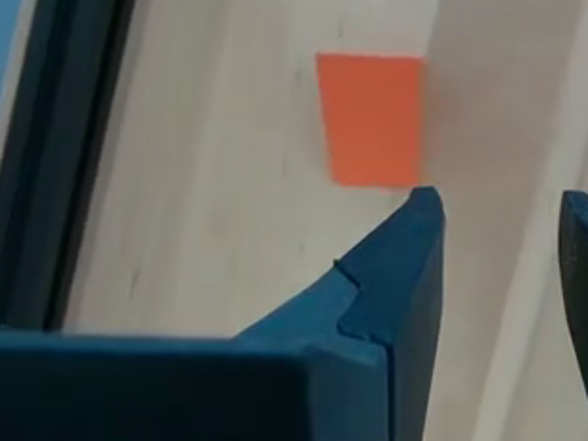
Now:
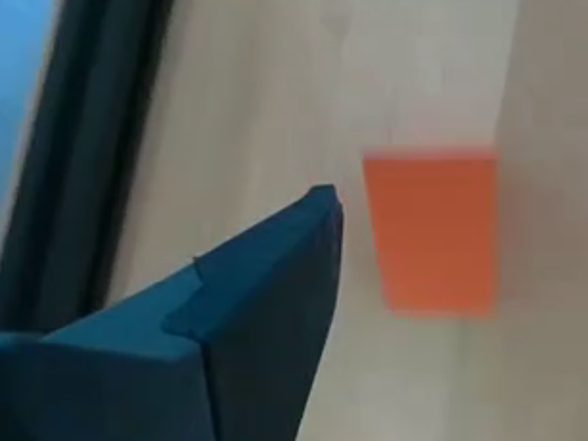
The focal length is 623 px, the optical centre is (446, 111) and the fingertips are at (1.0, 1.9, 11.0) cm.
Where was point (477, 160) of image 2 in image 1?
[409, 61]
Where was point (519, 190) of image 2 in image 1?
[444, 87]
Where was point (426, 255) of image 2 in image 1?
[363, 136]
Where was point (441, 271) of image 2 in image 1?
[375, 149]
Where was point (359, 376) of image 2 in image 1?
[300, 236]
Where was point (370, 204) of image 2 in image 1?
[321, 92]
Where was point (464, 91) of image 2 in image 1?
[404, 4]
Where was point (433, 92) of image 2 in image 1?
[379, 5]
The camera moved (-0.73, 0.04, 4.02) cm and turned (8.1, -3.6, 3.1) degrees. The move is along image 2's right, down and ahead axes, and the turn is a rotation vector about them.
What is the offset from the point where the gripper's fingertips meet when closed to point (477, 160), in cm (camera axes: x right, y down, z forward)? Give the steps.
Match in image 1: (409, 61)
Lens distortion: small
Without the rotation = (409, 61) rotated by (-8.1, 3.6, -3.1) degrees = (448, 150)
Disparity in x = 448 − 477 = -29 px
Pixels from centre = 448 − 446 = 2 px
Depth = (focal length × move right − pixels from centre × move ahead) ÷ disparity = (623 × (-0.73) − 2 × 4.02) ÷ (-29) = (-454.79 − 8.04) ÷ (-29) = -462.83 ÷ (-29) = 16.0 cm
Right of the camera = (x − centre x) × depth ÷ focal length = (477 − 446) × 16.0 ÷ 623 = 0.8 cm
Down from the camera = (y − centre y) × depth ÷ focal length = (160 − 111) × 16.0 ÷ 623 = 1.3 cm
From the fingertips = (right, down, depth) − fingertips = (0.8, 1.3, 16.0) − (1.0, 1.9, 11.0) = (-0.2, -0.6, 5.0) cm
Between the fingers? no
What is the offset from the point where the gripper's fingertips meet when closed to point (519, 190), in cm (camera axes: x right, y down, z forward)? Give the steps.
Match in image 1: (444, 87)
Lens distortion: small
Without the rotation = (444, 87) rotated by (-8.1, 3.6, -3.1) degrees = (484, 174)
Disparity in x = 484 − 519 = -35 px
Pixels from centre = 484 − 446 = 38 px
Depth = (focal length × move right − pixels from centre × move ahead) ÷ disparity = (623 × (-0.73) − 38 × 4.02) ÷ (-35) = (-454.79 − 152.76) ÷ (-35) = -607.55 ÷ (-35) = 17.4 cm
Right of the camera = (x − centre x) × depth ÷ focal length = (519 − 446) × 17.4 ÷ 623 = 2.0 cm
Down from the camera = (y − centre y) × depth ÷ focal length = (190 − 111) × 17.4 ÷ 623 = 2.2 cm
From the fingertips = (right, down, depth) − fingertips = (2.0, 2.2, 17.4) − (1.0, 1.9, 11.0) = (1.0, 0.3, 6.4) cm
Between the fingers? no
